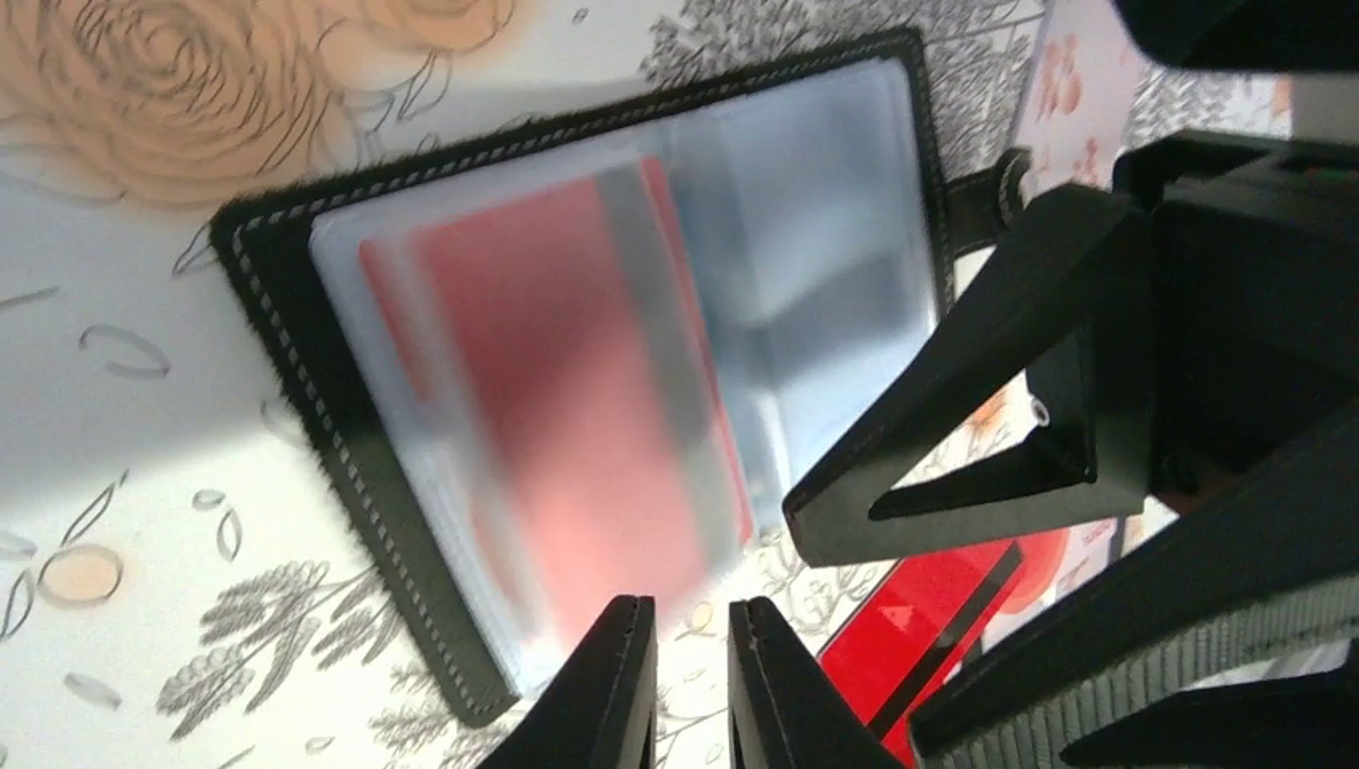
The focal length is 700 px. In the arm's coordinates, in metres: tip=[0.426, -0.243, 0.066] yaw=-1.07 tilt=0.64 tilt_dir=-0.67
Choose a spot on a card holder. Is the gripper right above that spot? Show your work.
Card holder: pixel (371, 255)
Going straight down, the gripper lands at: (562, 527)
Error right in the picture ≈ -0.029 m
Error up in the picture ≈ 0.051 m
Picture right, in the arm's axes = (cos(yaw), sin(yaw)) = (cos(-1.07), sin(-1.07)) = (0.480, -0.877)
Picture up, in the arm's axes = (-sin(yaw), cos(yaw)) = (0.877, 0.480)
Move = error right × picture right + error up × picture up = -0.029 × (0.480, -0.877) + 0.051 × (0.877, 0.480) = (0.031, 0.050) m
Goal = tip + move = (0.426, -0.243) + (0.031, 0.050) = (0.457, -0.193) m
Length of the move = √(0.031² + 0.050²) = 0.059 m
Lined up (within 0.02 m)? 0.059 ≥ 0.02, so no
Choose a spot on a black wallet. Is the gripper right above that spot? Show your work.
Black wallet: pixel (262, 225)
Going straight down, the gripper lands at: (562, 527)
Error right in the picture ≈ -0.043 m
Error up in the picture ≈ 0.057 m
Picture right, in the arm's axes = (cos(yaw), sin(yaw)) = (cos(-1.07), sin(-1.07)) = (0.480, -0.877)
Picture up, in the arm's axes = (-sin(yaw), cos(yaw)) = (0.877, 0.480)
Move = error right × picture right + error up × picture up = -0.043 × (0.480, -0.877) + 0.057 × (0.877, 0.480) = (0.029, 0.065) m
Goal = tip + move = (0.426, -0.243) + (0.029, 0.065) = (0.455, -0.178) m
Length of the move = √(0.029² + 0.065²) = 0.071 m
Lined up (within 0.02 m)? 0.071 ≥ 0.02, so no
